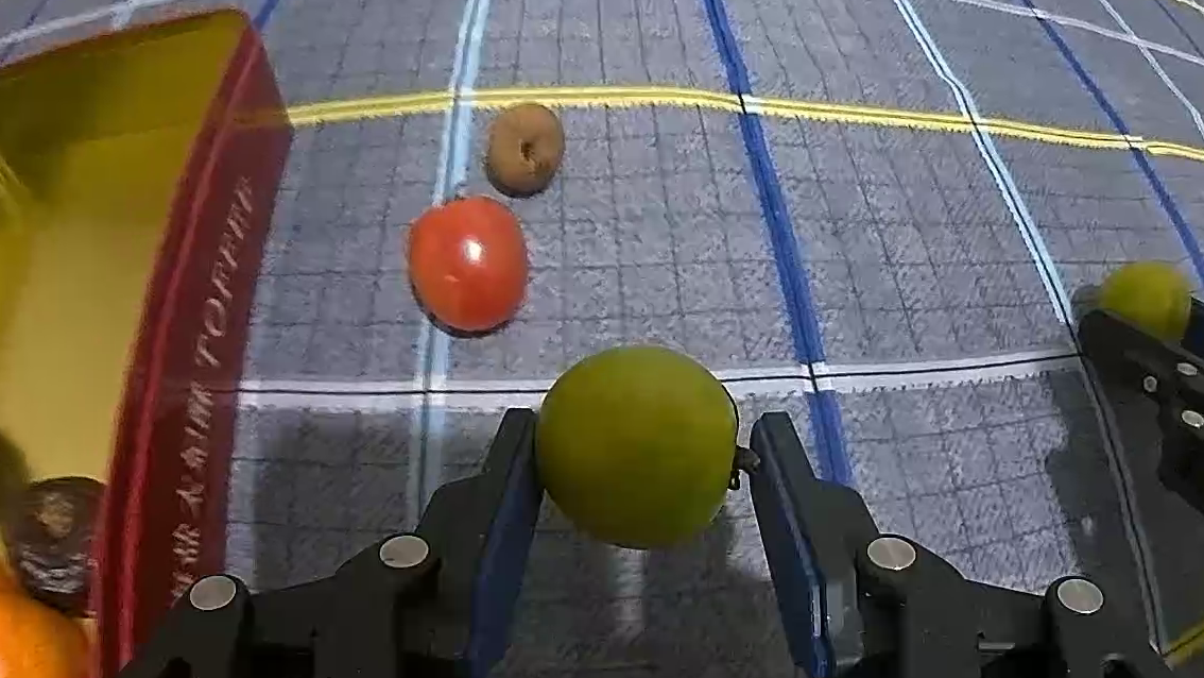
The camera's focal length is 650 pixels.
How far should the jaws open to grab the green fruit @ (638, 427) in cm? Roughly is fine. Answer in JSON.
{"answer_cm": 3}

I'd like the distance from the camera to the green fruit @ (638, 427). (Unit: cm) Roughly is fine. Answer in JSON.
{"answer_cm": 10}

